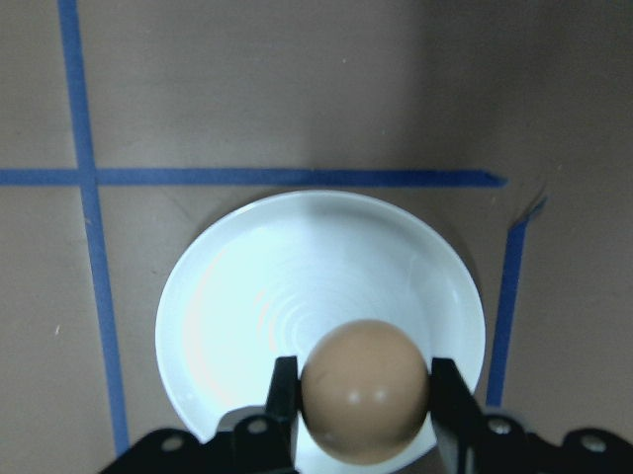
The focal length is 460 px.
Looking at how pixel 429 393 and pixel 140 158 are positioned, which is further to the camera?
pixel 140 158

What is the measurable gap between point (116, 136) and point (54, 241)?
6.2cm

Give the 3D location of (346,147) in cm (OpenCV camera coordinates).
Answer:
(1.2, -4.1, 21.0)

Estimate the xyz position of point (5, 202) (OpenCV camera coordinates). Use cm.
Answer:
(-15.0, -1.6, 21.8)

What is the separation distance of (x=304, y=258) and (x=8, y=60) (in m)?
0.157

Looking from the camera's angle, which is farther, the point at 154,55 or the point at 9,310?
the point at 9,310

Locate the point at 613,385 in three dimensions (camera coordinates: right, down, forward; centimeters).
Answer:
(15.8, 8.0, 24.5)

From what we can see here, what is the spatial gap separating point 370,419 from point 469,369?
11.2cm

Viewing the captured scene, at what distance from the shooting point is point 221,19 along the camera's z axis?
0.195 meters

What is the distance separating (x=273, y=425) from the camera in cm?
11.1

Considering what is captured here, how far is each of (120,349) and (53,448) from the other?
0.080 metres

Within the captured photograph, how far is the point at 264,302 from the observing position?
0.225 m

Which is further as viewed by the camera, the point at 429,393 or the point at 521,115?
the point at 521,115

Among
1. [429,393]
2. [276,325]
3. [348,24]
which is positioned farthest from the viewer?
[276,325]

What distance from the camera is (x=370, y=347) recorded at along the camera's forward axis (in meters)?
0.143

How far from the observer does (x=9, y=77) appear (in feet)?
0.661

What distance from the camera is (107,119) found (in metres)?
0.208

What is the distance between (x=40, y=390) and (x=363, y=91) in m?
0.232

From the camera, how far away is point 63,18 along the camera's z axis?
19.6 cm

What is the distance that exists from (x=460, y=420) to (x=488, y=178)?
130 millimetres

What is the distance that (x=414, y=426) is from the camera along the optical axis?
0.139 metres

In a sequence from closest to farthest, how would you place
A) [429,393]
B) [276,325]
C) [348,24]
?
[429,393] → [348,24] → [276,325]

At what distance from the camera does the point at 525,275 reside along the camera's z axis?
0.226 m
